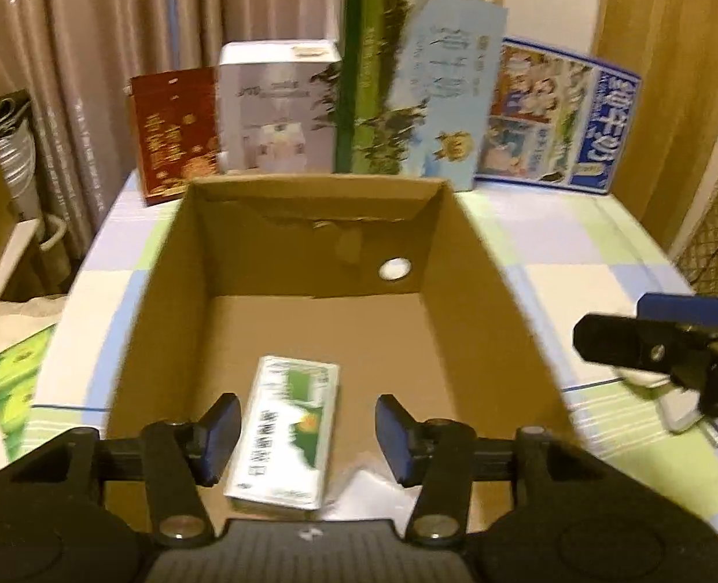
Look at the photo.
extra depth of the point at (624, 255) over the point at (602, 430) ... 207 mm
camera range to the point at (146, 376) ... 208 mm
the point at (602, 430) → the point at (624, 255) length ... 316 mm
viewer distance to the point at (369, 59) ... 444 mm
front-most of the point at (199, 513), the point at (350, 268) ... the point at (199, 513)
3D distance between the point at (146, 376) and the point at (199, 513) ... 171 mm
